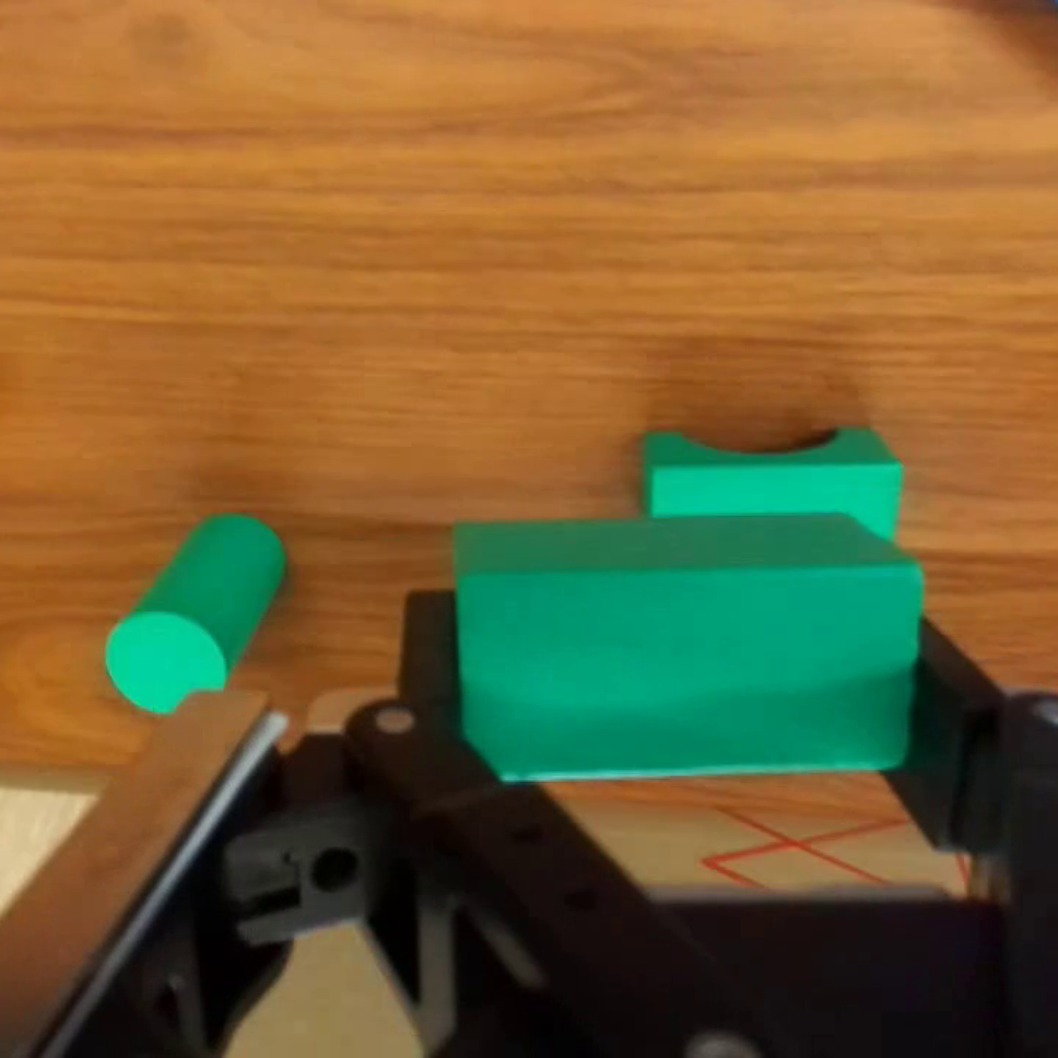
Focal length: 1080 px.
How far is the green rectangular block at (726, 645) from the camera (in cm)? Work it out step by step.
Actual size ≈ 6.0 cm
Endpoints: (459, 652), (917, 641)
Apparent size = √((917 − 459)² + (652 − 641)²) = 458 px
Depth = focal length × actual size / apparent size = 1080 × 6.0 / 458 = 14.1 cm
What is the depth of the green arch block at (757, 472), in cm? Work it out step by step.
Actual size ≈ 6.4 cm
Endpoints: (642, 460), (902, 487)
Apparent size = √((902 − 642)² + (487 − 460)²) = 261 px
Depth = focal length × actual size / apparent size = 1080 × 6.4 / 261 = 26.5 cm
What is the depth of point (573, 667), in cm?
14.3
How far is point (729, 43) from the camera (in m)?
0.258
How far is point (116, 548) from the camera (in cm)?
32.9
